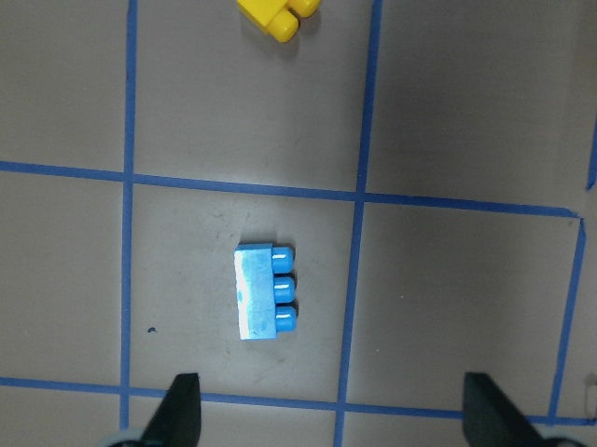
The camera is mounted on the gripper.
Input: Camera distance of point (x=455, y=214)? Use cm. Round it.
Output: approx. 46 centimeters
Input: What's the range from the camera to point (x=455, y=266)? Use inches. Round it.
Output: approx. 18 inches
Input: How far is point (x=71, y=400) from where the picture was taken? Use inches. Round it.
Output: approx. 20 inches
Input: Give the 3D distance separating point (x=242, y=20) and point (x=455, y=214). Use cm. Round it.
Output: approx. 29 centimeters
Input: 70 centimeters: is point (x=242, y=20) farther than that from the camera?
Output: no
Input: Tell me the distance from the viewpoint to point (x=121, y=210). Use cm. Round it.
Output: approx. 45 centimeters
